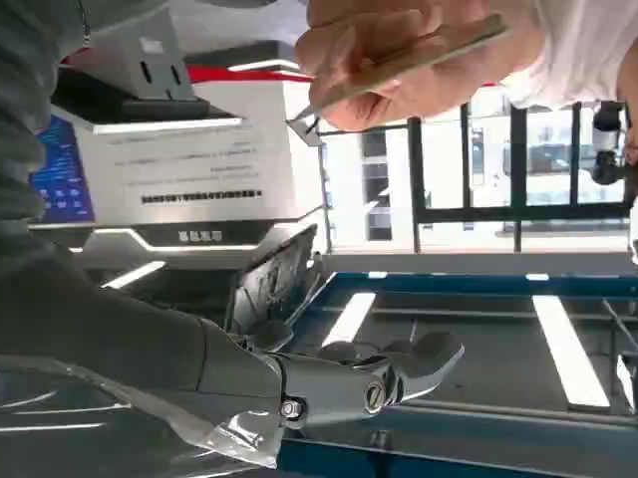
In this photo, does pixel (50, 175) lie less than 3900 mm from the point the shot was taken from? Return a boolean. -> false
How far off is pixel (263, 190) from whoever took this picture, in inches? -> Approximately 205.5 in.
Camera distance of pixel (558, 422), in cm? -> Around 193.7 cm.
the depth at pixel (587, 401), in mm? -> Around 2103 mm.
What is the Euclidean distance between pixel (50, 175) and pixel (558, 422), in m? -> I'd say 6.251 m.
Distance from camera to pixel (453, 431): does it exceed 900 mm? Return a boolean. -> true
